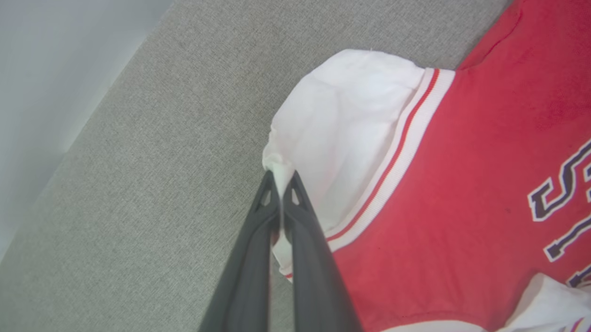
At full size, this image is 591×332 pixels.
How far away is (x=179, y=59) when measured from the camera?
0.167 meters

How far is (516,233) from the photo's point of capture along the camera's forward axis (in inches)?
5.95

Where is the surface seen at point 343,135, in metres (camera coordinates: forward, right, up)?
(0.149, 0.031, 0.021)

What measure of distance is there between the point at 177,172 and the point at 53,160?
0.441ft

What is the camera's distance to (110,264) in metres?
0.175

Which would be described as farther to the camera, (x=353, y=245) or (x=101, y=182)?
(x=101, y=182)

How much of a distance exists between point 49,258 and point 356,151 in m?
0.267

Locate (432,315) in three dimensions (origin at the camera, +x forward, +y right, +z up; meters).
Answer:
(0.157, 0.095, -0.103)

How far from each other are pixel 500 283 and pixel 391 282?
7.6 cm

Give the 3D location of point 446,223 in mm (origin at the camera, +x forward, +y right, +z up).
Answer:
(156, 103, -39)

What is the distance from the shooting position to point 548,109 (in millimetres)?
142

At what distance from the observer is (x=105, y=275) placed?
0.176 m

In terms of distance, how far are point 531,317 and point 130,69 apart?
339mm

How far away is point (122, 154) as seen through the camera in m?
0.174

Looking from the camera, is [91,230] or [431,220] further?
[91,230]

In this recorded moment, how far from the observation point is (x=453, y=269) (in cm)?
15.6

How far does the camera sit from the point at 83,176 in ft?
0.589

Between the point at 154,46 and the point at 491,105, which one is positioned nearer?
the point at 491,105

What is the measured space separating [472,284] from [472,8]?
0.187 metres

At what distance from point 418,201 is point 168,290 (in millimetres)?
192

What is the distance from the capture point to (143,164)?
0.559 ft
